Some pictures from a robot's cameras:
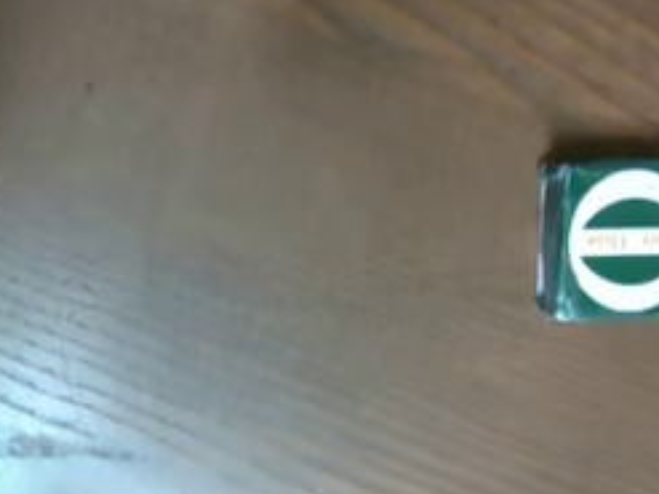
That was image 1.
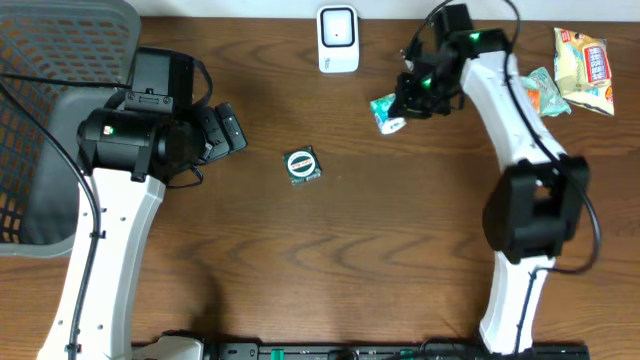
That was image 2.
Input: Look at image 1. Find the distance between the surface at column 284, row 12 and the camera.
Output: roughly 33.9 cm
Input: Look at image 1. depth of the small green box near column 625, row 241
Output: roughly 33.9 cm
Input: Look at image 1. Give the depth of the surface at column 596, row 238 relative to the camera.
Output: roughly 33.7 cm
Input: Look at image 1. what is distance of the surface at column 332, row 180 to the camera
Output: roughly 34.7 cm
